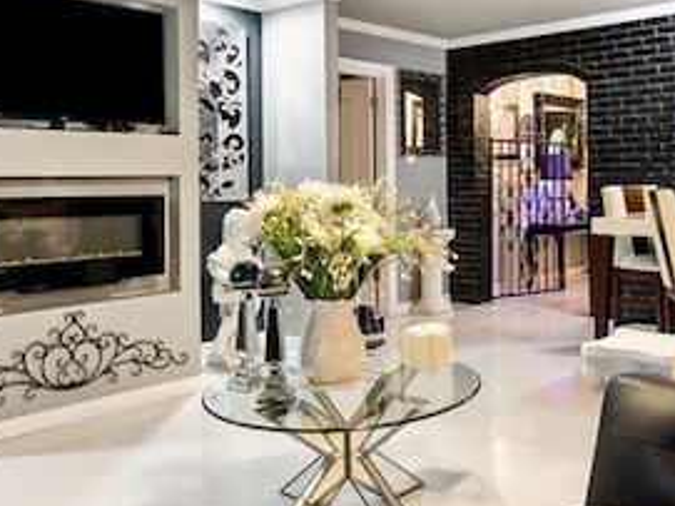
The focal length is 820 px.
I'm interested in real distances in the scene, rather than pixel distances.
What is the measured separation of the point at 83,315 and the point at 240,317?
97 cm

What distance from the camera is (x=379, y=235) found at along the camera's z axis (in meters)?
2.65

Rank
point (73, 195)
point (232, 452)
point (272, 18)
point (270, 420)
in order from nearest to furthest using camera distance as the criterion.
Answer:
point (270, 420)
point (232, 452)
point (73, 195)
point (272, 18)

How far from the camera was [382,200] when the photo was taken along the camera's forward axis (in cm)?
289

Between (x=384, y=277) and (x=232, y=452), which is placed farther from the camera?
(x=384, y=277)

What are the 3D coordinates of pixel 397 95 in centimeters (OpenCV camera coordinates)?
(53, -134, 691)

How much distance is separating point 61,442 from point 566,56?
469 centimetres

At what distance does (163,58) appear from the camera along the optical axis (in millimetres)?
4551

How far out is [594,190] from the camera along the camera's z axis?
20.8 ft

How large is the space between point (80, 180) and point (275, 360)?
187cm

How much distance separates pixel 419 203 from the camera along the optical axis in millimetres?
7172

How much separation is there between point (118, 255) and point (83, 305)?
305mm

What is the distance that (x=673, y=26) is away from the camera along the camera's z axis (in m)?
5.72

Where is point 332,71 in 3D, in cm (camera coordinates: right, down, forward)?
(-1, -121, 544)

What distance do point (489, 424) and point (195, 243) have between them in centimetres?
193

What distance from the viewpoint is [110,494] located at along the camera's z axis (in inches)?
126

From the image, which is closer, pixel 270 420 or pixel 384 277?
pixel 270 420

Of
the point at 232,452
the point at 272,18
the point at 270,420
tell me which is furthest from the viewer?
the point at 272,18

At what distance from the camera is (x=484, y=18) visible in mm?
6332

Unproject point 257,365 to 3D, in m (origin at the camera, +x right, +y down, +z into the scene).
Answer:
(-0.27, 0.39, 2.98)

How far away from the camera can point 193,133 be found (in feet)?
15.2

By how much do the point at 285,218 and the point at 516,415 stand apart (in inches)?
73.0

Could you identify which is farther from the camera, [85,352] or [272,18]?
[272,18]
